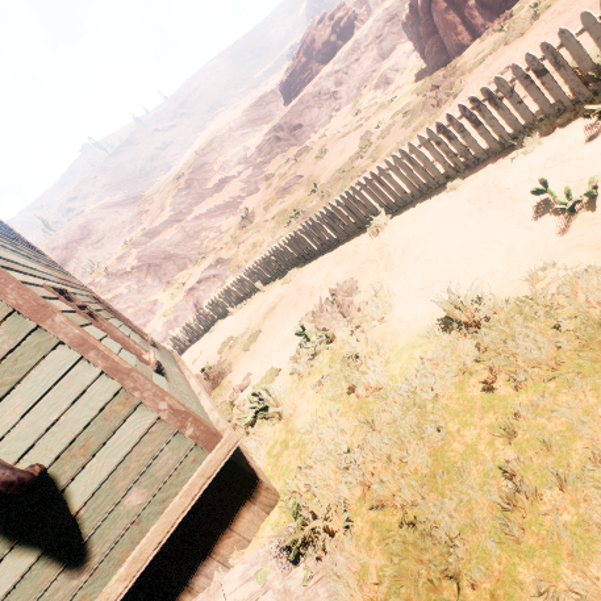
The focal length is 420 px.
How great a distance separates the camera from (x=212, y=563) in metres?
4.35

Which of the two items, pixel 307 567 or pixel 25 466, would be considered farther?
pixel 25 466

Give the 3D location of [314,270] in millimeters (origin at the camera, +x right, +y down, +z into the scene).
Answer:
(421, -838, 11026)

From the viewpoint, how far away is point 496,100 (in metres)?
5.83

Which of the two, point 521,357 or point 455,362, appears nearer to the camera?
point 521,357

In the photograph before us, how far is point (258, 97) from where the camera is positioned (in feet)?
195

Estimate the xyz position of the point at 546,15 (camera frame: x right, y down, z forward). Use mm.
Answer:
(6172, -7173, 9454)

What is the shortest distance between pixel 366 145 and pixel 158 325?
1670 cm

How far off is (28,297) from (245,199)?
3594 centimetres

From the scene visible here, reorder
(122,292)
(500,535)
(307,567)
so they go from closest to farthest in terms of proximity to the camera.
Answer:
(500,535) → (307,567) → (122,292)

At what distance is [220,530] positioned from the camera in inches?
172

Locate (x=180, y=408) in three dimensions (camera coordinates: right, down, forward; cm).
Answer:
(-109, 98, 414)

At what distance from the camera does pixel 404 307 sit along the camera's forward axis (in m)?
5.34

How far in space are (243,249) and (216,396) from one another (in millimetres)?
17106

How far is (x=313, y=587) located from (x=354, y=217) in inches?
313

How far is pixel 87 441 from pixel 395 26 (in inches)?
1858

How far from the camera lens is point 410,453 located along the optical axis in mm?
3343

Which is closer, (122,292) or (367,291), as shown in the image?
(367,291)

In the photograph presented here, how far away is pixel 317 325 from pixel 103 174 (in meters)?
84.7

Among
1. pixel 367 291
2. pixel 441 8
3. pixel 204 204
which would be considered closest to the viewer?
pixel 367 291

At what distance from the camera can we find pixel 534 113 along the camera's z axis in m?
5.99

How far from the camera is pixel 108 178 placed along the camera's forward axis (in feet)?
258

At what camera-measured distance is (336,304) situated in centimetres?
685
